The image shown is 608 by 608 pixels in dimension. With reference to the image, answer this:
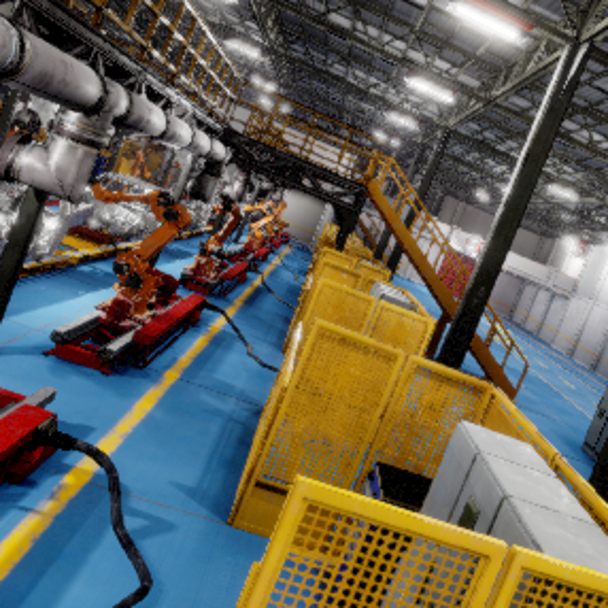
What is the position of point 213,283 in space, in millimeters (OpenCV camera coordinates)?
(-2096, -526, 18104)

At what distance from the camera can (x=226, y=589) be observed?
19.9 feet

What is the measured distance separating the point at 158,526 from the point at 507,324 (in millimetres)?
47878

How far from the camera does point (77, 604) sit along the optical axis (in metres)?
5.38

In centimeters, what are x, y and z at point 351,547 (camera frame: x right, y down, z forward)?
(48, 219, 623)

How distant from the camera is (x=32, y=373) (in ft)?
30.8

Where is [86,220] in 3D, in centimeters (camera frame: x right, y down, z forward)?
(-417, -171, 1486)

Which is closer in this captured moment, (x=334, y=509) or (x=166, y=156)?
(x=334, y=509)

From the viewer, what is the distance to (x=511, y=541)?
3405 mm

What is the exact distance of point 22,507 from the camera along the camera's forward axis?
6400mm

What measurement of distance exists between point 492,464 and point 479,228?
5603cm

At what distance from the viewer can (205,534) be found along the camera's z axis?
6.84 metres

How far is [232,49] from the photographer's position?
38.6 m

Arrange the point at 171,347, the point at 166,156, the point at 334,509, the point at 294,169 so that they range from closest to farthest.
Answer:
the point at 334,509
the point at 171,347
the point at 294,169
the point at 166,156

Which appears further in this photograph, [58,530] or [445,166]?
[445,166]

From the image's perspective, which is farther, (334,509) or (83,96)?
(83,96)

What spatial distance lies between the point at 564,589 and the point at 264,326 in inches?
568

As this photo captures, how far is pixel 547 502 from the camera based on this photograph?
3.81 metres

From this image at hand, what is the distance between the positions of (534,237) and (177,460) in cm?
5468

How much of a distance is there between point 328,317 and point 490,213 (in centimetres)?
5001

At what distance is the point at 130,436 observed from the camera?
8.46 m

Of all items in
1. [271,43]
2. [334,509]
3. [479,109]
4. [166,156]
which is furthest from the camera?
[166,156]

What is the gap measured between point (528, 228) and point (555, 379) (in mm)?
31763
